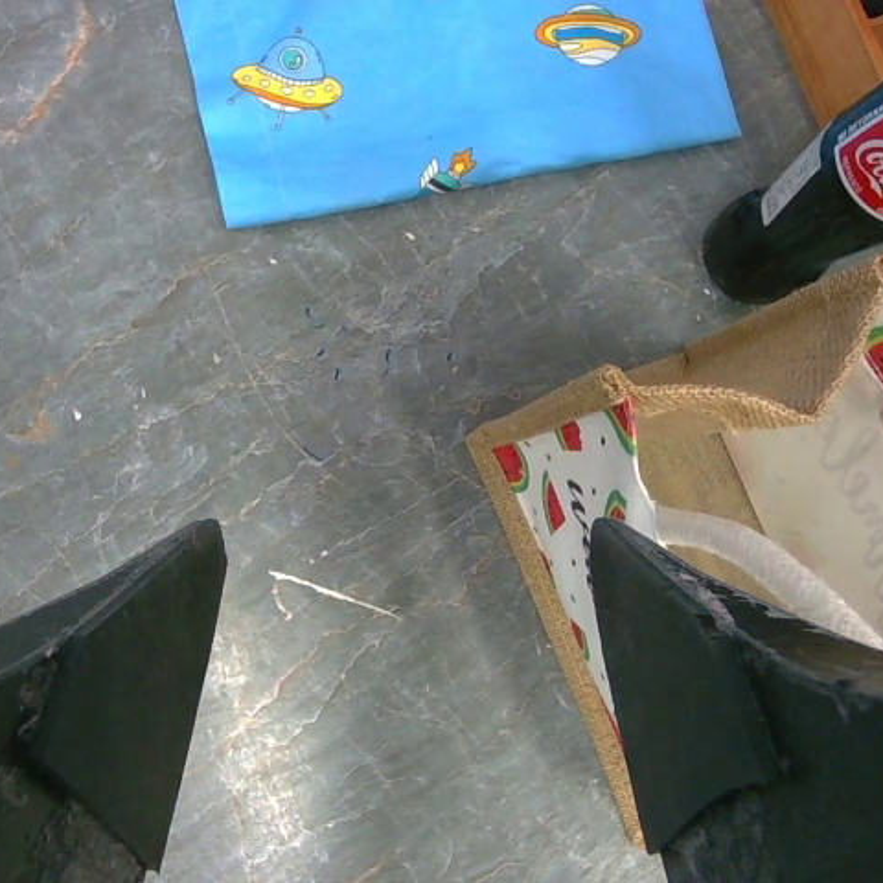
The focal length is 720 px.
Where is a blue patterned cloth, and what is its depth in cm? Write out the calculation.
Location: (339, 105)
Endpoints: (202, 114), (712, 42)
Span in the image = sqrt((712 - 202)^2 + (114 - 42)^2) = 515 px
Physical span ≈ 28.3 cm
Depth = focal length * physical span / span in the image = 720 * 28.3 / 515 = 39.6 cm
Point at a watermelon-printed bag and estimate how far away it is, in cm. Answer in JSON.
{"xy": [801, 455], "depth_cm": 32.2}
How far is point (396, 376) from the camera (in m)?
0.368
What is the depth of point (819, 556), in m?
0.335
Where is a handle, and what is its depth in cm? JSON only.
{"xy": [731, 541], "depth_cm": 17.7}
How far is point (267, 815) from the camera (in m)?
0.338
